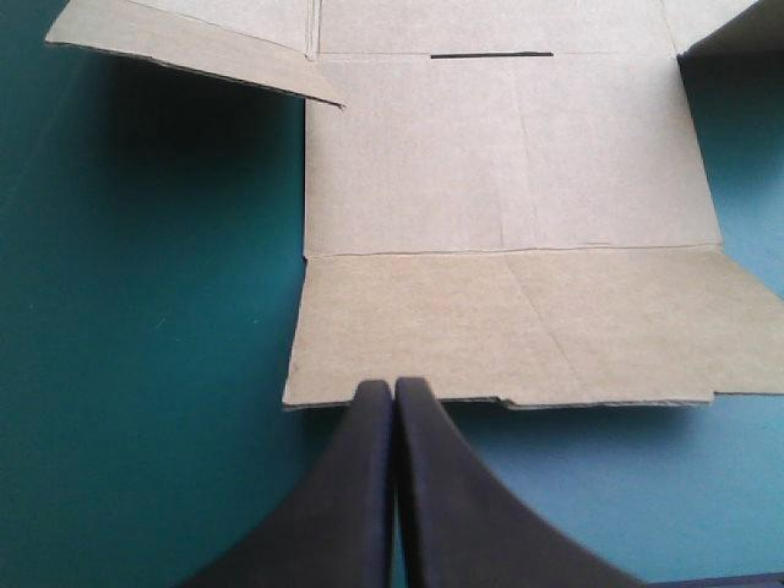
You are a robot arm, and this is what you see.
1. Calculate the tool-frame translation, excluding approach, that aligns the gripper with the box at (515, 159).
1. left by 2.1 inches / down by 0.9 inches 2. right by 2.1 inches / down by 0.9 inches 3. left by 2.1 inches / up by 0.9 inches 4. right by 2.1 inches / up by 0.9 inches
4. right by 2.1 inches / up by 0.9 inches
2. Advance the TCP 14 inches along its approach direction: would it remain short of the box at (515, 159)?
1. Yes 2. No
2. No
